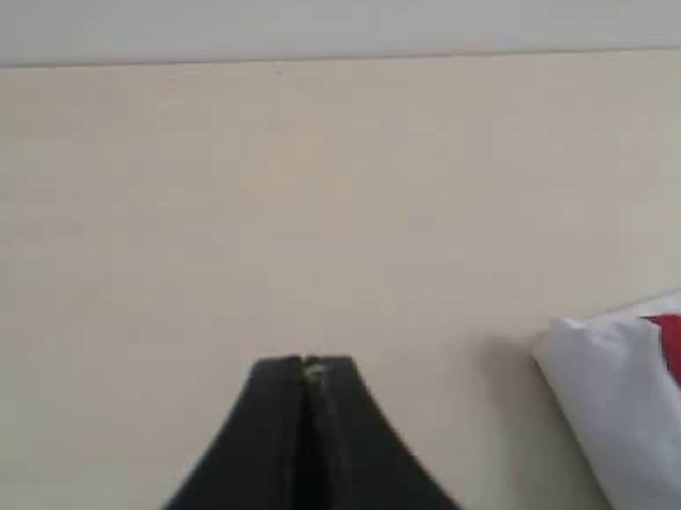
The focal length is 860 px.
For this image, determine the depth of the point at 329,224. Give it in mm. Approximately 453 millimetres
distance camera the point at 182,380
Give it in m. Approximately 0.393 metres
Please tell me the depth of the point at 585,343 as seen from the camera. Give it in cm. Approximately 42.8 centimetres
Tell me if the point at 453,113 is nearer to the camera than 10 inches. No
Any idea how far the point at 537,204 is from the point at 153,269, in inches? Approximately 8.7 inches
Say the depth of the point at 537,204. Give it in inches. Approximately 19.6 inches
